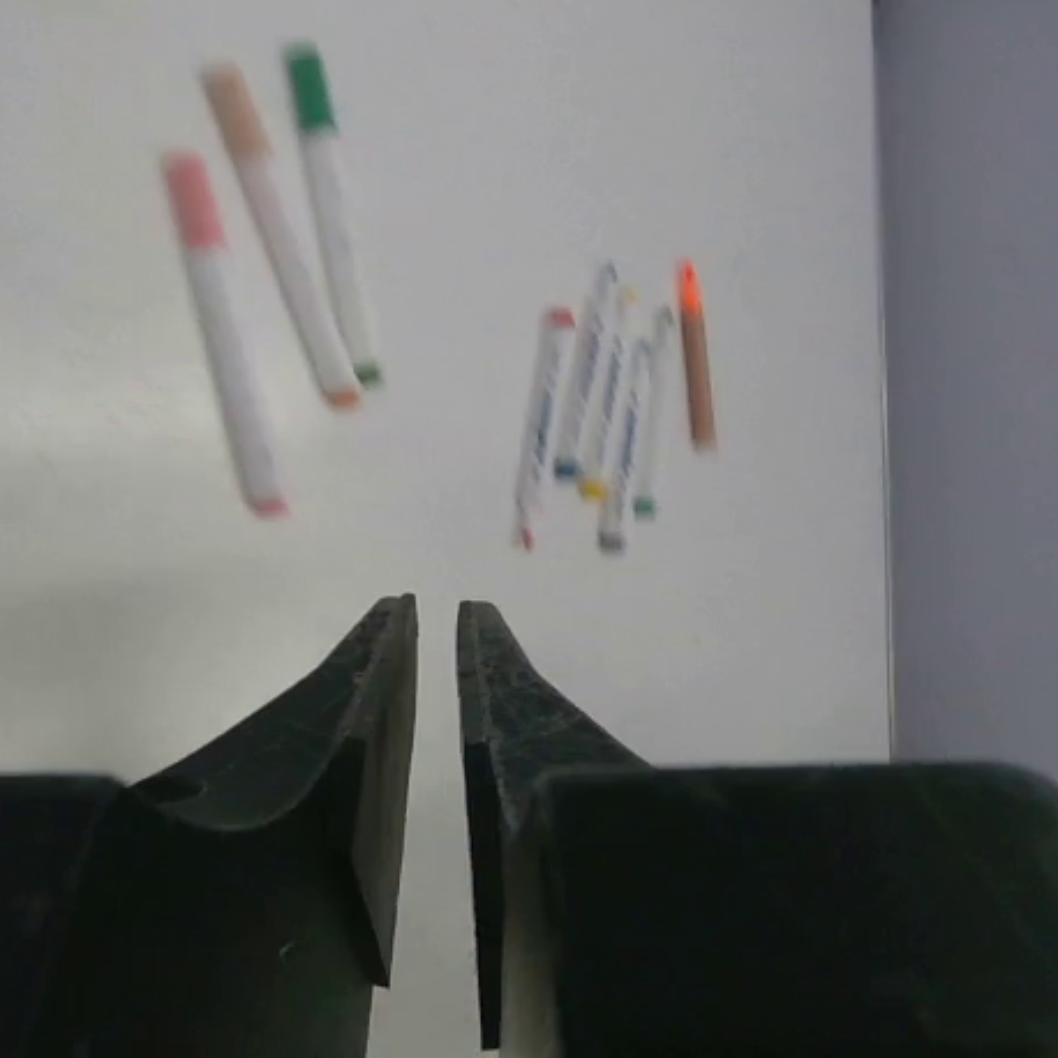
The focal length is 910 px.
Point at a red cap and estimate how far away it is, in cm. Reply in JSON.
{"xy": [190, 190], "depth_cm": 29.7}
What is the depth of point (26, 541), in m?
0.27
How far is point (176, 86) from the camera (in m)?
0.29
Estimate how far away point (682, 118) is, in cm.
49.5
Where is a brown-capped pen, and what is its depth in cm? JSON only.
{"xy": [691, 317], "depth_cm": 50.3}
